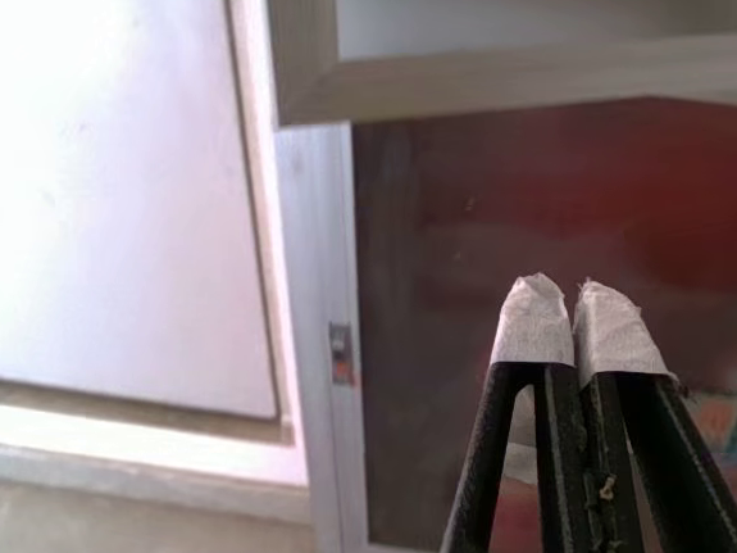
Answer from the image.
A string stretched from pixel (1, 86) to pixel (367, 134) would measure 554 millimeters.
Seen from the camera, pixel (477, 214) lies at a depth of 787 millimeters.
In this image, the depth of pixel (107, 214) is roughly 1174 millimeters.
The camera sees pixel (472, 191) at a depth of 775 millimeters.
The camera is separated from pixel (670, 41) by 484 millimeters.
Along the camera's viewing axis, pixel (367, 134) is 767 millimeters out.
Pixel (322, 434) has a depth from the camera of 1009 millimeters.
